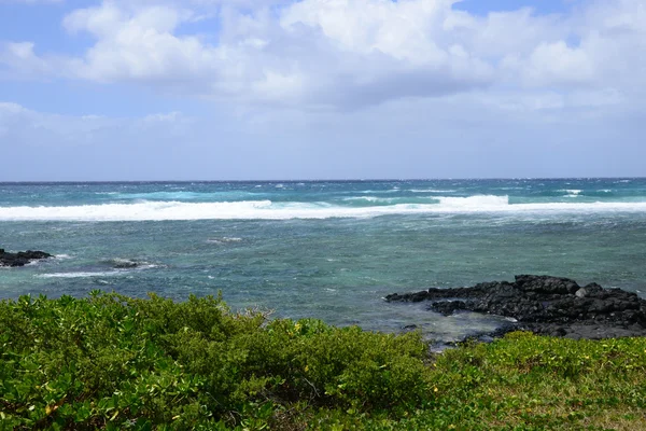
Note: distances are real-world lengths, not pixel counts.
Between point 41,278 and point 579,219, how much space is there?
95.1 ft

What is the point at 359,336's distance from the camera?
627 cm

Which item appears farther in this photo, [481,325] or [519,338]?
[481,325]

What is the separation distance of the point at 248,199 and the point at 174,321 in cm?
5494

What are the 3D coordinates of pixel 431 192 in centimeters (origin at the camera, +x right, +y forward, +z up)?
(1351, 7312, 289)

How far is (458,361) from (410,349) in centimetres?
106

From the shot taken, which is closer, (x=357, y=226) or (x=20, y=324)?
(x=20, y=324)

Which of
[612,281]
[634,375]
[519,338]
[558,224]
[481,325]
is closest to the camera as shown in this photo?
[634,375]

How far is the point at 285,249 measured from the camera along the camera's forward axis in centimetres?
2203

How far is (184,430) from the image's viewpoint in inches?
159

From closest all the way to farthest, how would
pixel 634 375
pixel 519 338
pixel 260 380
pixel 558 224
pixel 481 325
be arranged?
pixel 260 380 → pixel 634 375 → pixel 519 338 → pixel 481 325 → pixel 558 224

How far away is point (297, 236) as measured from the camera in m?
26.7

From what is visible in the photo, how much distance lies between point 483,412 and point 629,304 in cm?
800

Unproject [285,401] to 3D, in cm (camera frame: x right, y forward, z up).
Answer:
(-36, 561, -178)

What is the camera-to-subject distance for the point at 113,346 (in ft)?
15.7

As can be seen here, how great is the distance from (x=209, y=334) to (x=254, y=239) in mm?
19600

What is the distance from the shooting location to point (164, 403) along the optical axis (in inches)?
160

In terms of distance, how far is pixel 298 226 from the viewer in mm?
31719

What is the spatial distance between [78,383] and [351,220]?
3229 cm

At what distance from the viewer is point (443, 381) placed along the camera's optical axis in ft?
21.1

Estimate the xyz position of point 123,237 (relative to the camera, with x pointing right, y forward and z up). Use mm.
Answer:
(-9207, 27000, -1017)

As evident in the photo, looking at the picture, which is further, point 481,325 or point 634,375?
point 481,325

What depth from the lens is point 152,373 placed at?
4.30m
